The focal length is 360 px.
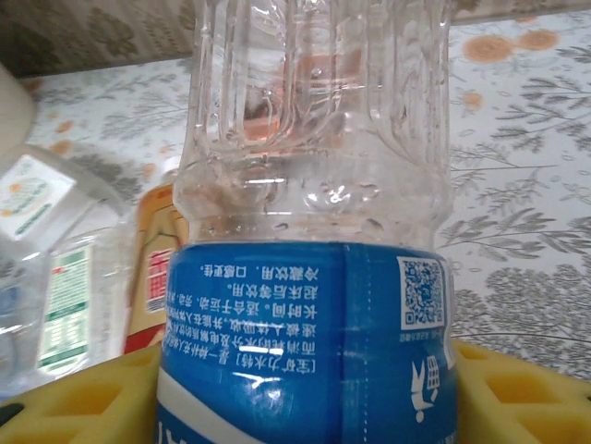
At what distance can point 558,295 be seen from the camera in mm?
207

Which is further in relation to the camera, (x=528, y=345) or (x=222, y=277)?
(x=528, y=345)

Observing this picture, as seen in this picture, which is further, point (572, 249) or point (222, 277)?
point (572, 249)

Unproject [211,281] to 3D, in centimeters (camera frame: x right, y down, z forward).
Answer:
(-1.5, 1.0, 6.3)

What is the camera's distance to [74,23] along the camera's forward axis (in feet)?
1.553

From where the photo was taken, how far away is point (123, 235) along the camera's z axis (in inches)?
9.57

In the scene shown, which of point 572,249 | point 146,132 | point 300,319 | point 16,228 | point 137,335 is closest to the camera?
point 300,319

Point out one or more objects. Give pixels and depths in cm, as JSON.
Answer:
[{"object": "blue label", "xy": [305, 333], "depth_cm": 5.8}]

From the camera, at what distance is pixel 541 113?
0.900 ft

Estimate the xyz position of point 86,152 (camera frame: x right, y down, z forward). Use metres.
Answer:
(-0.232, -0.076, 0.391)

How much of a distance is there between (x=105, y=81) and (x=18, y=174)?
203 millimetres

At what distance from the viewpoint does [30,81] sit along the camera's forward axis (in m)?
0.513

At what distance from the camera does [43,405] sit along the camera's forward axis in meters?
0.064

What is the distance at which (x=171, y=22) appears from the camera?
17.57 inches

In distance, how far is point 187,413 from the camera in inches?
2.38

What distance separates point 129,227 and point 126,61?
0.327 m

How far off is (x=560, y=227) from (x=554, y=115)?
0.099 m

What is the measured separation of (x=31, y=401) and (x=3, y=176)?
0.334m
